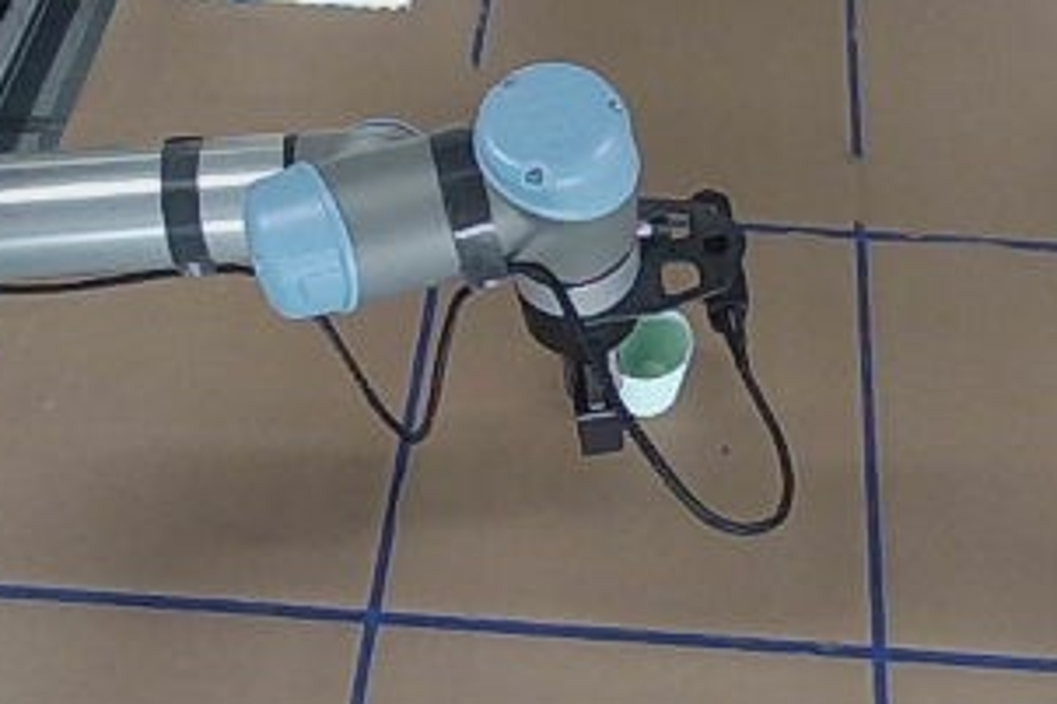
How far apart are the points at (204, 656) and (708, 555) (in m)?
0.403
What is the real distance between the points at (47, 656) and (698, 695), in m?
0.506
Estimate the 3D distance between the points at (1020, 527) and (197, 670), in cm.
66.8
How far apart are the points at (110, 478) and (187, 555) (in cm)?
10.2
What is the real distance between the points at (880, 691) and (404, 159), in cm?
60.5
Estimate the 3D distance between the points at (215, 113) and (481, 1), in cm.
30.8
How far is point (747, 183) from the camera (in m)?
1.271
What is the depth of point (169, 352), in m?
1.161
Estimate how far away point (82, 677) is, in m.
0.997
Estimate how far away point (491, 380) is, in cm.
114.7
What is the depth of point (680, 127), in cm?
131.3
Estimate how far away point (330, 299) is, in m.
0.631
